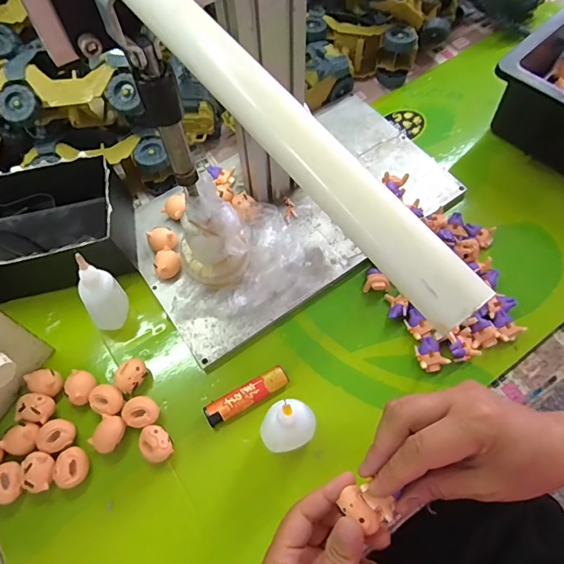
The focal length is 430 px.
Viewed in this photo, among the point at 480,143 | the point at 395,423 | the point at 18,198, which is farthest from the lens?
the point at 480,143

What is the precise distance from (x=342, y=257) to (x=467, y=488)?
9.83 inches

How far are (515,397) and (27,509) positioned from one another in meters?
0.438

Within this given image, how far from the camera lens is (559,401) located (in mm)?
1019

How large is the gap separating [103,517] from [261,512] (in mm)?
131

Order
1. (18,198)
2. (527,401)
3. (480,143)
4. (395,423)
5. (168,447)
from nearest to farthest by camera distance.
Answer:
(395,423) → (168,447) → (527,401) → (18,198) → (480,143)

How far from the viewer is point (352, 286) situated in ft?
1.477

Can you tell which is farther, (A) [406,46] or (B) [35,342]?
(A) [406,46]

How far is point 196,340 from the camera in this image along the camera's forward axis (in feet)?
1.373

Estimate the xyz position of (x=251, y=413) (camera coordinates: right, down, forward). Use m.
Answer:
(-0.027, 0.119, 0.392)

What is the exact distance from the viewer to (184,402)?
397 millimetres

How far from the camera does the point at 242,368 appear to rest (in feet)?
1.366

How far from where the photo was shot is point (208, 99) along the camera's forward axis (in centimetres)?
49.9

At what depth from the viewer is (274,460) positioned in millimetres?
372

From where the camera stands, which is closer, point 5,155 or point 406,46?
point 5,155

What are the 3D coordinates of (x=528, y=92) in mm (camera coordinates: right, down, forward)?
(261, -201, 460)

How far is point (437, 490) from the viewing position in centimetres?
27.8

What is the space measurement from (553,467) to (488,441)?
5.0 cm

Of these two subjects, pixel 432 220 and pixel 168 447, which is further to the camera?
pixel 432 220

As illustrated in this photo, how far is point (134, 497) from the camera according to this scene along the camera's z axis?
0.363 metres

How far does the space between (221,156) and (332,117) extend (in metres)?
0.147

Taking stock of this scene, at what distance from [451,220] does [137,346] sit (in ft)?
1.161

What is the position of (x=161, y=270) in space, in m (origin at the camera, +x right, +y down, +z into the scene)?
(-0.120, -0.012, 0.433)
